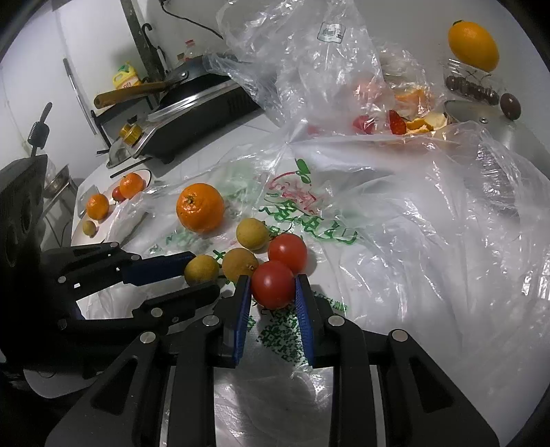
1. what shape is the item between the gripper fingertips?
It's round, like a small ball.
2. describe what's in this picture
A black two-fingered gripper is at a small red tomato on a plastic-covered table, with other round fruit nearby and cookware and plastic bags behind.
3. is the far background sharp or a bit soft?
a bit soft
4. Which of pixel (119, 313) and pixel (268, 343) is at the greater distance from the camera?
Pixel (119, 313)
5. Going by depth from the camera, is the red tomato at (272, 288) the nearer one relative to the large mandarin at (200, 207)? Return a boolean.
True
6. distance camera pixel (228, 244)
181 millimeters
